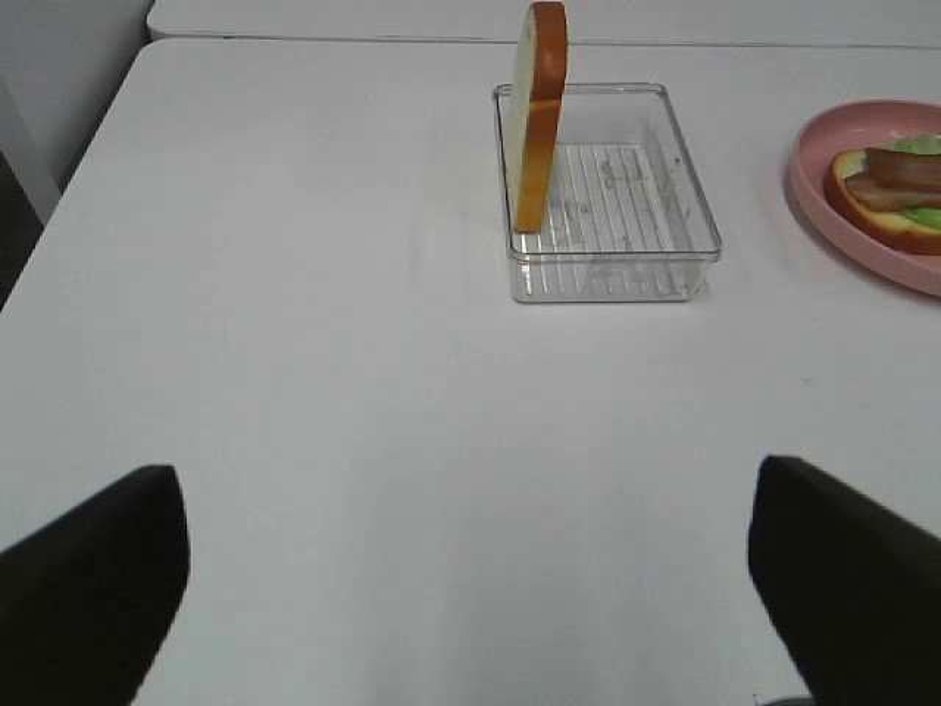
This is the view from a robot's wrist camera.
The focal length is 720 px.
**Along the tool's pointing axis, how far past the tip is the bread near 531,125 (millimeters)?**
Still 371 mm.

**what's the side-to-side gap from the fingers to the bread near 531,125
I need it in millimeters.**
Maybe 46 mm right.

